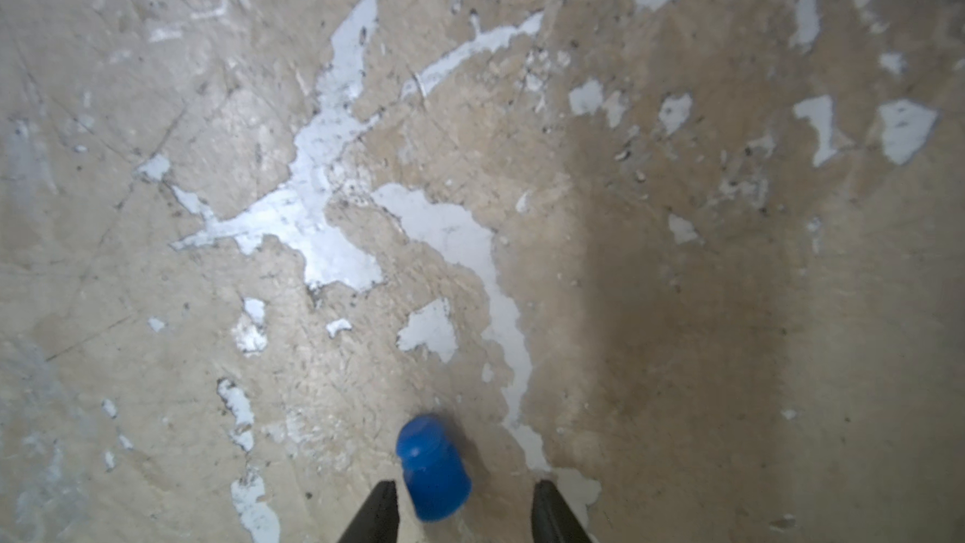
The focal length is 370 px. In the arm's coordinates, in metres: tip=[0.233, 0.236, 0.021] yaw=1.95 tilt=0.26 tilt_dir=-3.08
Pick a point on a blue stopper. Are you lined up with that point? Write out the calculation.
Blue stopper: at (438, 481)
Going straight down, the gripper lands at: (465, 503)
Gap right in the picture ~ -0.007 m
Gap up in the picture ~ 0.006 m
Picture right, in the arm's axes = (cos(yaw), sin(yaw)) = (cos(1.95), sin(1.95)) = (-0.370, 0.929)
Picture up, in the arm's axes = (-sin(yaw), cos(yaw)) = (-0.929, -0.370)
Move = gap right * picture right + gap up * picture up = -0.007 * (-0.370, 0.929) + 0.006 * (-0.929, -0.370) = (-0.003, -0.009) m
New position = tip + move = (0.233, 0.236) + (-0.003, -0.009) = (0.230, 0.227) m
Length of the move = sqrt((-0.003)**2 + (-0.009)**2) = 0.009 m
Lined up (within 0.02 m)? 0.009 < 0.02, so yes
